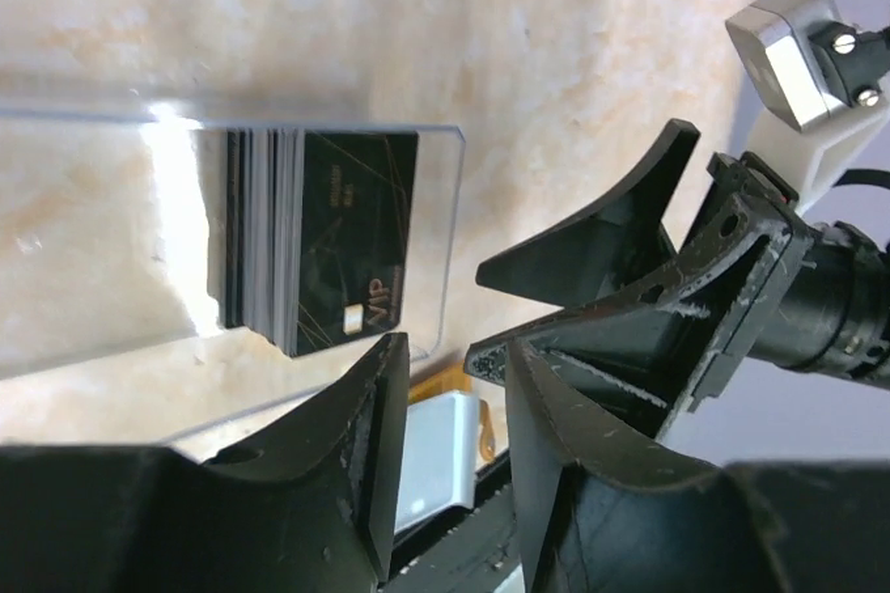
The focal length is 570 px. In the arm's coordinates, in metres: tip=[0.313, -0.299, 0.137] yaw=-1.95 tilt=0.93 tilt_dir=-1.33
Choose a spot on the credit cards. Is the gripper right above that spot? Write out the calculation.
Credit cards: at (339, 234)
Going straight down, the gripper lands at: (271, 270)
Error right in the image ≈ 0.023 m
Error up in the image ≈ 0.010 m
Image right, in the arm's axes = (cos(yaw), sin(yaw)) = (cos(-1.95), sin(-1.95)) = (-0.370, -0.929)
Image up, in the arm's axes = (-sin(yaw), cos(yaw)) = (0.929, -0.370)
Move = error right * image right + error up * image up = 0.023 * (-0.370, -0.929) + 0.010 * (0.929, -0.370) = (0.001, -0.025) m
New position = tip + move = (0.313, -0.299) + (0.001, -0.025) = (0.314, -0.324) m
Distance to move = sqrt(0.001^2 + (-0.025)^2) = 0.025 m
Lined up (within 0.02 m)? 0.025 >= 0.02, so no
